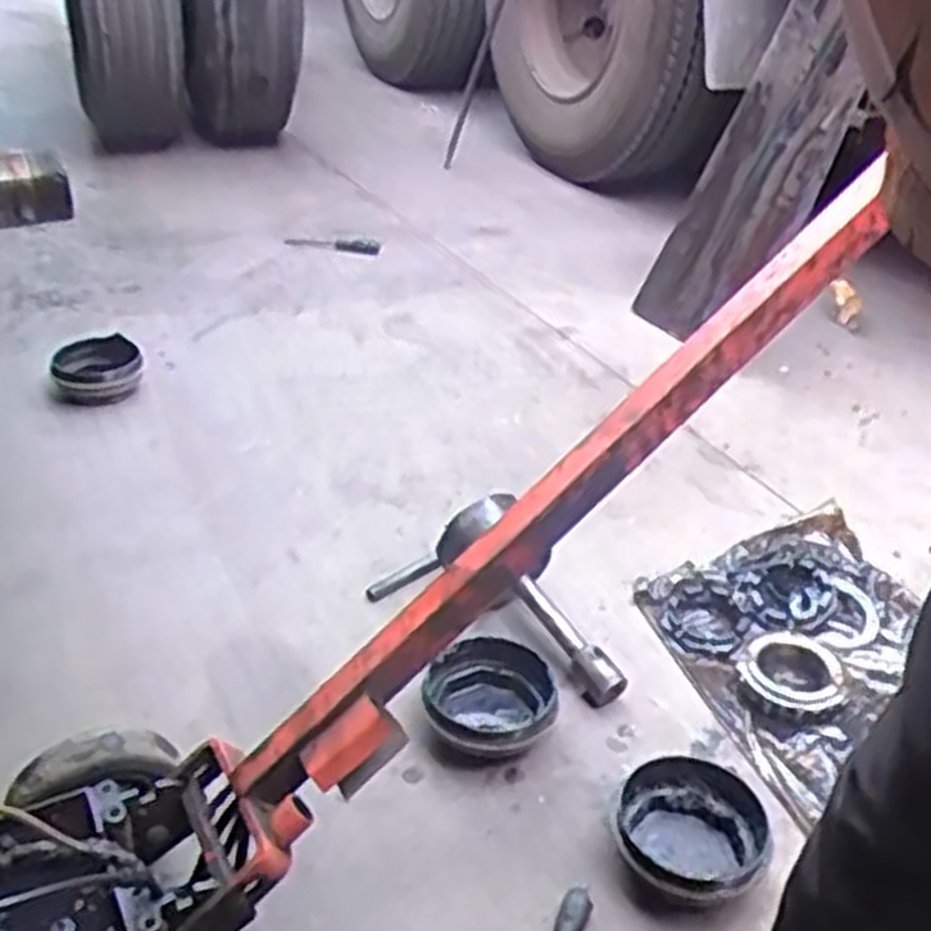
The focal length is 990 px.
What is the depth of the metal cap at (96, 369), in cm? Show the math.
Edge pixels: (49, 369), (144, 369)
Actual size ≈ 17.4 cm
Apparent size = 144 - 49 = 95 px
Depth = focal length * actual size / apparent size = 990 * 17.4 / 95 = 181.3 cm
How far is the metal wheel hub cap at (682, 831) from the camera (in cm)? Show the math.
Edge pixels: (613, 831), (771, 831)
Actual size ≈ 17.0 cm
Apparent size = 771 - 613 = 158 px
Depth = focal length * actual size / apparent size = 990 * 17.0 / 158 = 106.5 cm
